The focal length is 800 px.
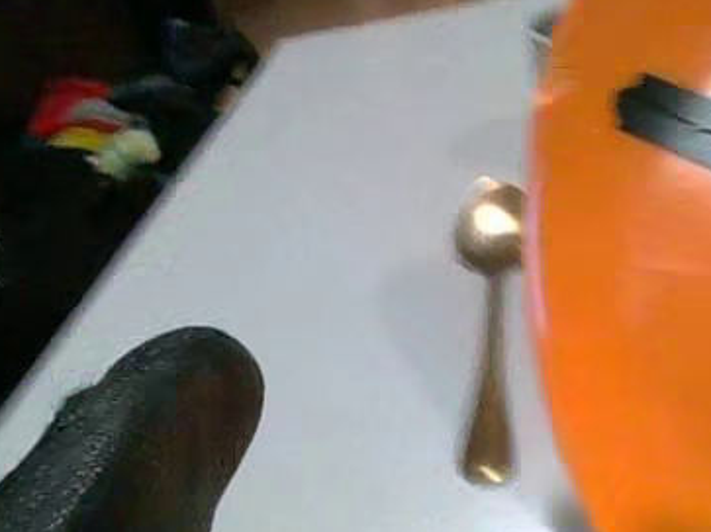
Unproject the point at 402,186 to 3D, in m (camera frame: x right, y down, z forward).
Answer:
(0.028, -0.046, 0.474)

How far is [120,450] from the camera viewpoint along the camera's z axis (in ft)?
0.229

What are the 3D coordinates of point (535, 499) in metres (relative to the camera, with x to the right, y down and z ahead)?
(0.057, 0.074, 0.244)

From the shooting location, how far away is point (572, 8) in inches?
7.59

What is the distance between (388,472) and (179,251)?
0.242m

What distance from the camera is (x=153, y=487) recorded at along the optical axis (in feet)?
0.239

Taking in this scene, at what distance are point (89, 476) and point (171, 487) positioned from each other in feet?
0.039

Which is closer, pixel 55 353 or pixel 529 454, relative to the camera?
pixel 529 454

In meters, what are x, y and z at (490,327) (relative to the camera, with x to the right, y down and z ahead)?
(0.056, 0.026, 0.329)

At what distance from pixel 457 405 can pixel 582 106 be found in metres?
0.136

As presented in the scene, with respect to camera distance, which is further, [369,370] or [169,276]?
[169,276]

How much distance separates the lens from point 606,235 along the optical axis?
0.201 meters

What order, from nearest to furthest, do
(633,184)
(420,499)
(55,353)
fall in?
(633,184) < (420,499) < (55,353)

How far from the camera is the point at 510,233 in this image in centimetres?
36.4

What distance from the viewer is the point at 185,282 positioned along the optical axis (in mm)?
442

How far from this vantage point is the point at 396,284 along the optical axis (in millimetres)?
381

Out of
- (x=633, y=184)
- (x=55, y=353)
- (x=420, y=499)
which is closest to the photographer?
(x=633, y=184)

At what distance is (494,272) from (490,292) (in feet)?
0.051

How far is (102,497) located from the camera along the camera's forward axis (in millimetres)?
65

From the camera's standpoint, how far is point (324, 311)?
1.238 ft

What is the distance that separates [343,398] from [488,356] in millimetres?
60
